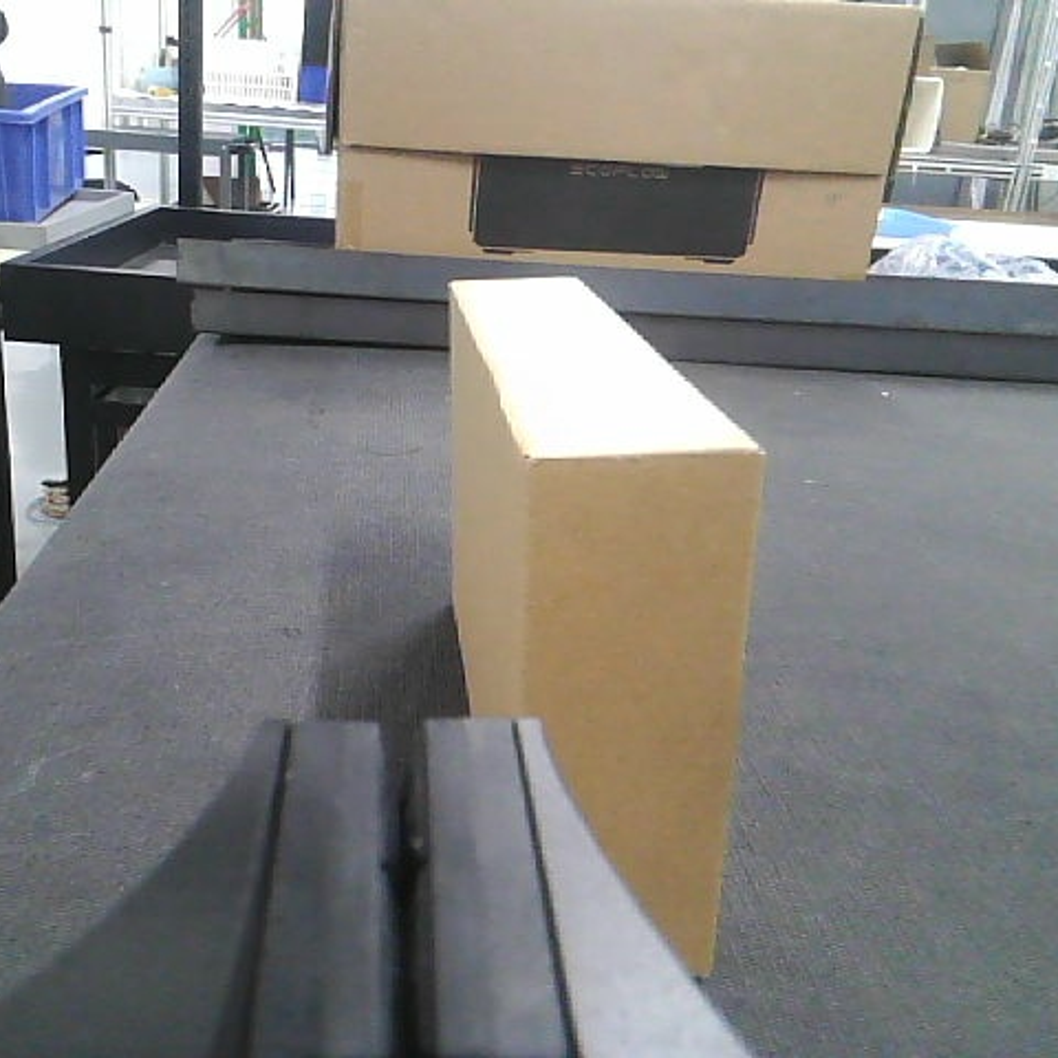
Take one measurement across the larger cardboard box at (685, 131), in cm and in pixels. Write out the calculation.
Physical span: about 46.7 cm
Opposite edges: (340, 116), (897, 141)
Span in the image = sqrt((897 - 340)^2 + (141 - 116)^2) = 558 px
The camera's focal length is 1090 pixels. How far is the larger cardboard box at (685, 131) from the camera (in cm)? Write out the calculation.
Depth = focal length * physical span / span in the image = 1090 * 46.7 / 558 = 91.2 cm
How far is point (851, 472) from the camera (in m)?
0.704
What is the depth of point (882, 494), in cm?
67.1
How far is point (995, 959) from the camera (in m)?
0.309
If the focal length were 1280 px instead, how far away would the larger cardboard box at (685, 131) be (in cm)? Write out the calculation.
Depth = focal length * physical span / span in the image = 1280 * 46.7 / 558 = 107.1 cm
